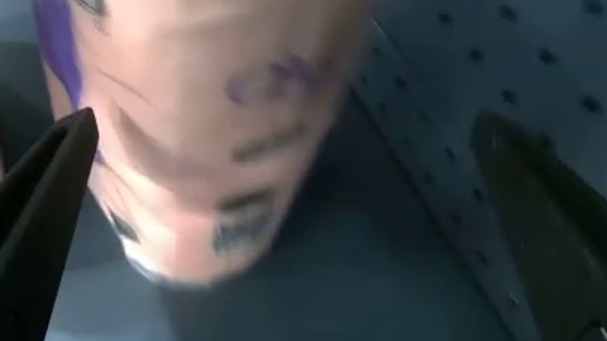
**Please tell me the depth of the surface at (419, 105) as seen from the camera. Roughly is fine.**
Approx. 27 centimeters.

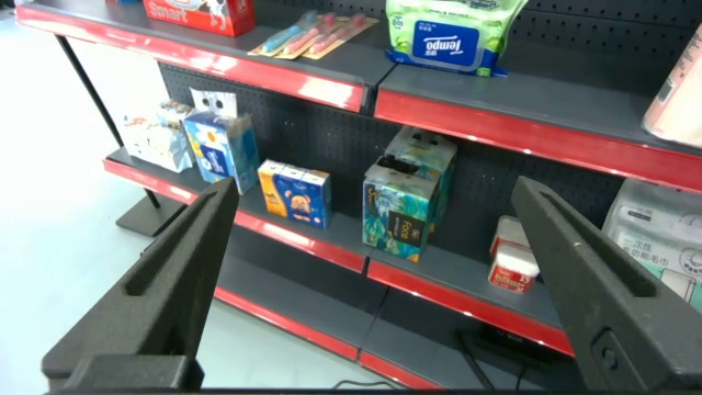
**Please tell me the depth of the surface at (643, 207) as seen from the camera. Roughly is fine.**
Approx. 71 centimeters.

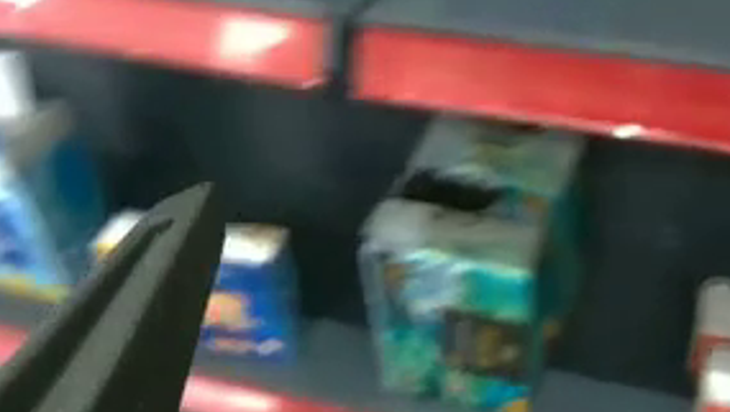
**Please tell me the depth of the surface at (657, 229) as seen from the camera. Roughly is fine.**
Approx. 81 centimeters.

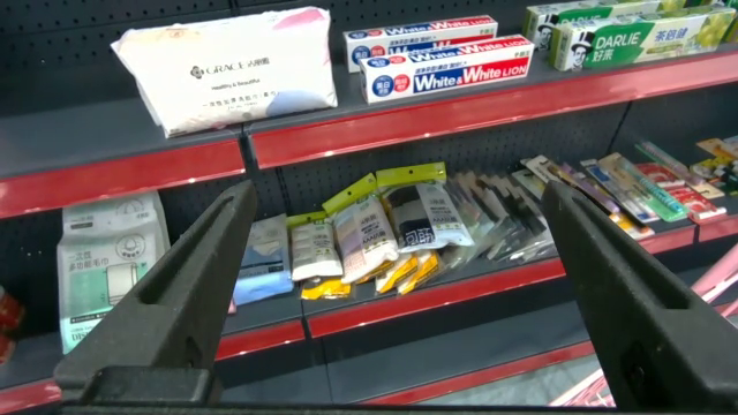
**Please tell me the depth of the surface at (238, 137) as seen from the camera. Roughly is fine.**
Approx. 44 centimeters.

